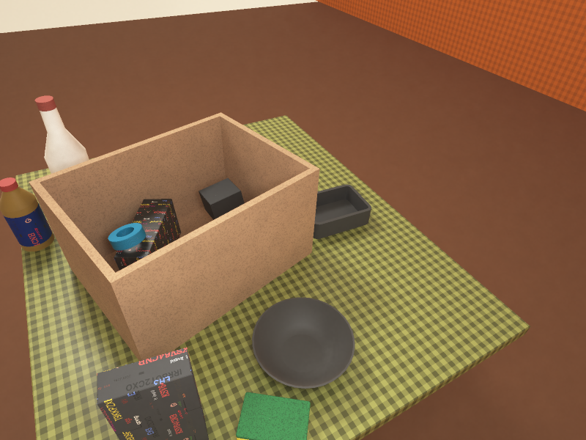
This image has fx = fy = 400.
* **the tray at (x=338, y=207) camera range:** 39.2 in
* **the spot at (x=368, y=166) camera range:** 95.0 in
* **the bottle at (x=24, y=216) camera range:** 31.3 in
